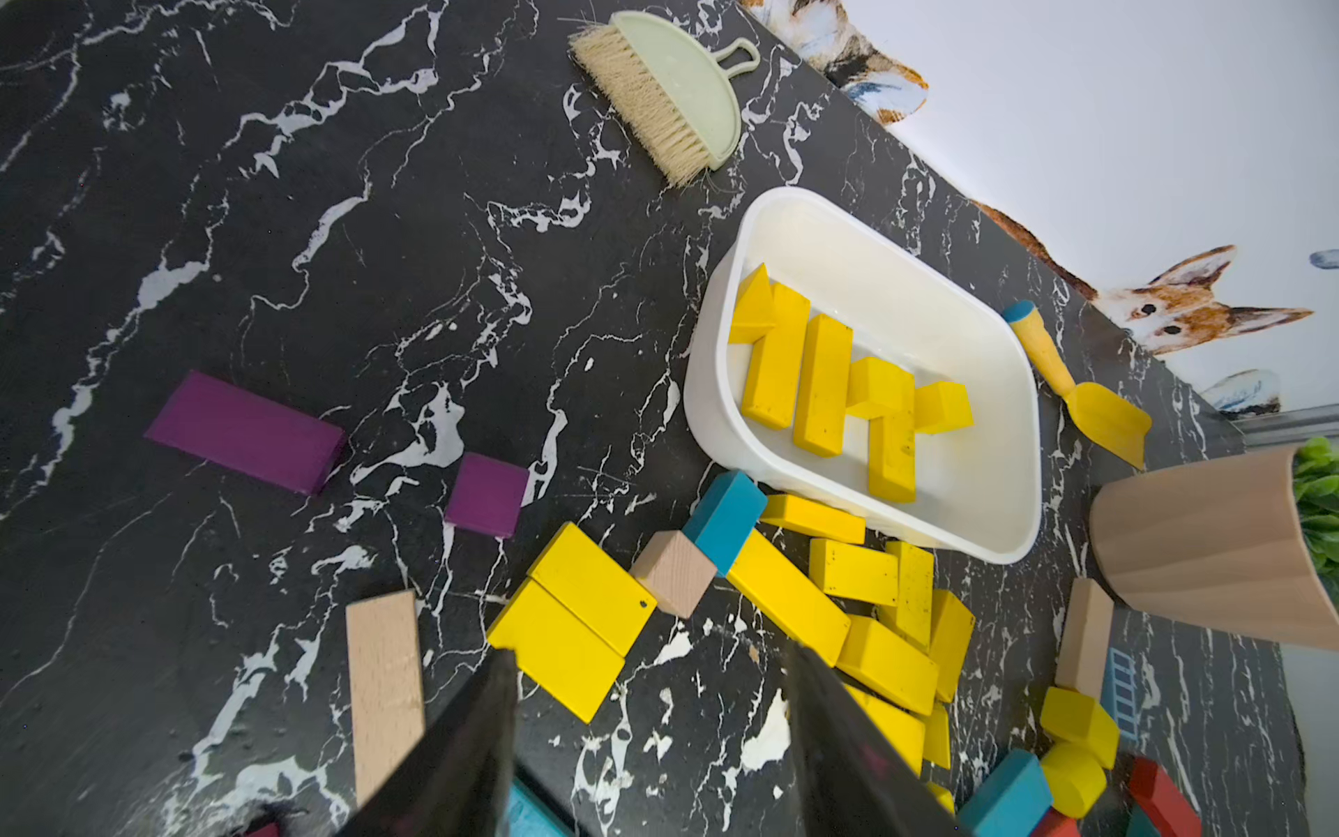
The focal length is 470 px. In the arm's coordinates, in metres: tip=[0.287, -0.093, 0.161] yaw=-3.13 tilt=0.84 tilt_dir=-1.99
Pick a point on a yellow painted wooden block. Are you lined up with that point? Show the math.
Yellow painted wooden block: pixel (764, 577)
Spot straight below the gripper: (530, 606)
Offset right in the picture ≈ 0.128 m
Offset up in the picture ≈ 0.010 m
Picture right, in the arm's axes = (cos(yaw), sin(yaw)) = (cos(-3.13), sin(-3.13)) = (-1.000, -0.012)
Picture up, in the arm's axes = (-sin(yaw), cos(yaw)) = (0.012, -1.000)
Move = offset right × picture right + offset up × picture up = 0.128 × (-1.000, -0.012) + 0.010 × (0.012, -1.000) = (-0.128, -0.012) m
Goal = tip + move = (0.287, -0.093) + (-0.128, -0.012) = (0.159, -0.105) m
Length of the move = √((-0.128)² + (-0.012)²) = 0.129 m
Lined up (within 0.02 m)? 0.129 ≥ 0.02, so no
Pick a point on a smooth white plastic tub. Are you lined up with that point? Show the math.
Smooth white plastic tub: pixel (923, 323)
Spot straight below the gripper: (530, 606)
Offset right in the picture ≈ 0.263 m
Offset up in the picture ≈ 0.170 m
Picture right, in the arm's axes = (cos(yaw), sin(yaw)) = (cos(-3.13), sin(-3.13)) = (-1.000, -0.012)
Picture up, in the arm's axes = (-sin(yaw), cos(yaw)) = (0.012, -1.000)
Move = offset right × picture right + offset up × picture up = 0.263 × (-1.000, -0.012) + 0.170 × (0.012, -1.000) = (-0.261, -0.173) m
Goal = tip + move = (0.287, -0.093) + (-0.261, -0.173) = (0.026, -0.266) m
Length of the move = √((-0.261)² + (-0.173)²) = 0.313 m
Lined up (within 0.02 m)? 0.313 ≥ 0.02, so no
